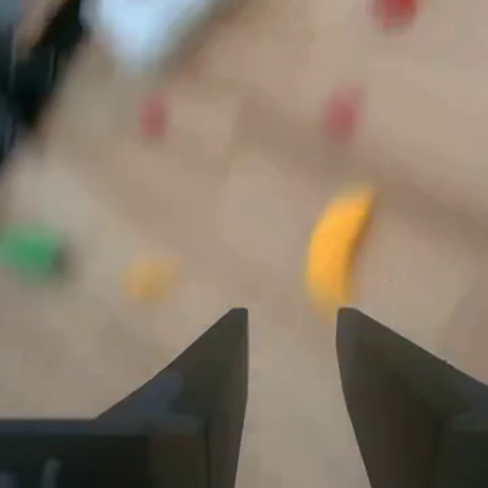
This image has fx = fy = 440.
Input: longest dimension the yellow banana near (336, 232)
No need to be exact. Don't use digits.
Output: Ten centimetres.
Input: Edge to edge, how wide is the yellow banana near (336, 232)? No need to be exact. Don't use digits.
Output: Four centimetres.
